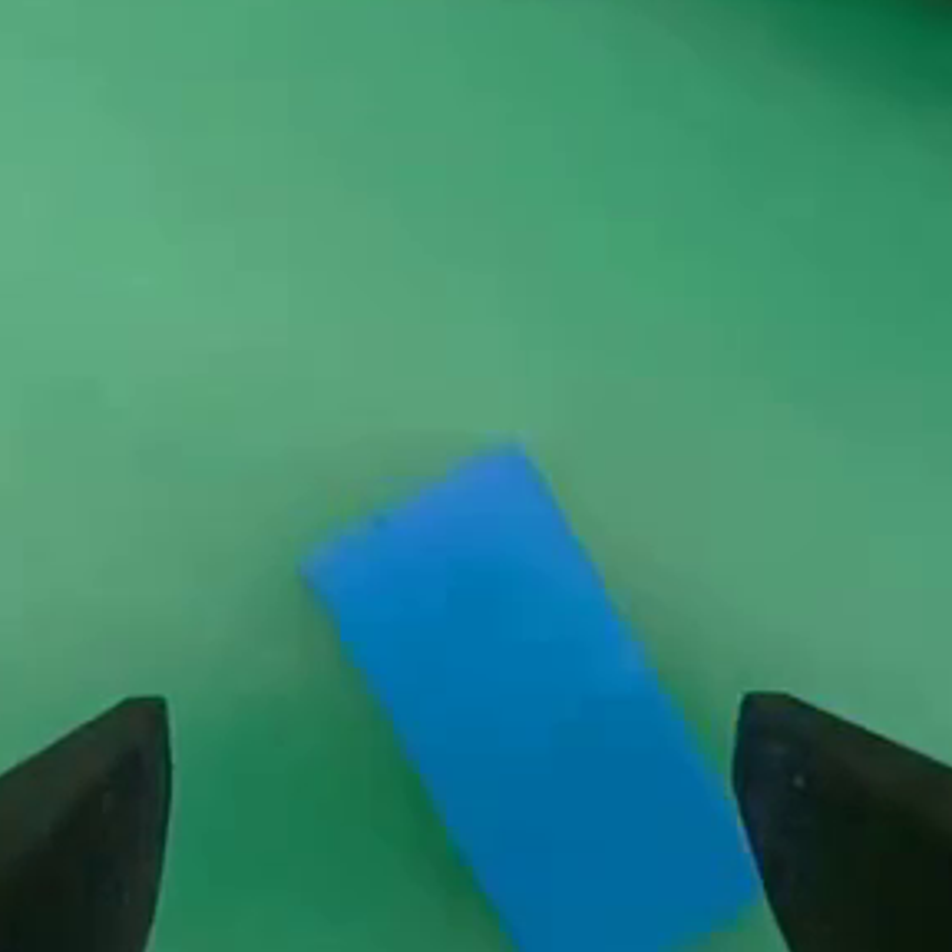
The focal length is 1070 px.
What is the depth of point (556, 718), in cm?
12.4
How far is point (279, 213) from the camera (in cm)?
13.6
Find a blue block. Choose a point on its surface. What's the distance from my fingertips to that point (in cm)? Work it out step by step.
Where the fingertips would meet: pixel (447, 737), depth ≈ 10.9 cm
Blue block: pixel (580, 798), depth ≈ 12.4 cm
Forward = object depth - fingertip depth = 12.4 - 10.9 = 1.5 cm
Right of the fingertips ≈ 1.7 cm
Down from the fingertips ≈ 1.0 cm
Total distance = sqrt(forward^2 + right^2 + down^2) = sqrt(1.5^2 + 1.7^2 + 1.0^2) = 2.5 cm
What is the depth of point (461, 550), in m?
0.125
